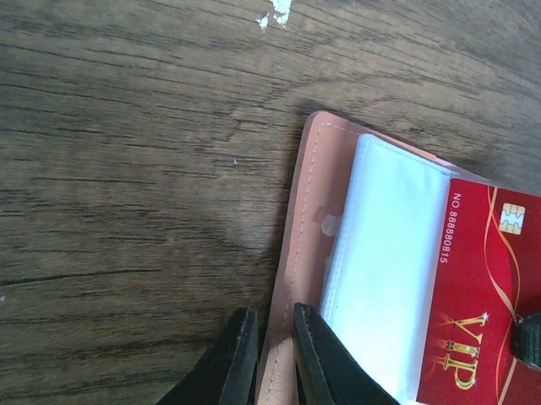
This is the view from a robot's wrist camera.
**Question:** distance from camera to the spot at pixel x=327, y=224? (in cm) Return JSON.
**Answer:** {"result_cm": 10.4}

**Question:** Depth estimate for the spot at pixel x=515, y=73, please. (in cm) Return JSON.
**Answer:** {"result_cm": 15.7}

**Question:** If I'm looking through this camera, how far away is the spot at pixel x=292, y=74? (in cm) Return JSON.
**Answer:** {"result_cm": 9.9}

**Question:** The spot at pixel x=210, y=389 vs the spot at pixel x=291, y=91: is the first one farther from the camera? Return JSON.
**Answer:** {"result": false}

